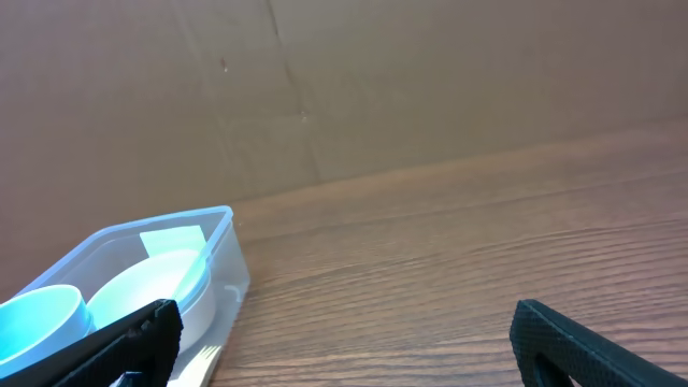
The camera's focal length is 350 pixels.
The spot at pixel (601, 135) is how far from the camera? 557 mm or so.
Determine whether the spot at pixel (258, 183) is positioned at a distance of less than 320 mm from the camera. No
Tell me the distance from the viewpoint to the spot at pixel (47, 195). The depth is 682 mm.
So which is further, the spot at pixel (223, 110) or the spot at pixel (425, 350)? The spot at pixel (223, 110) lies farther out.
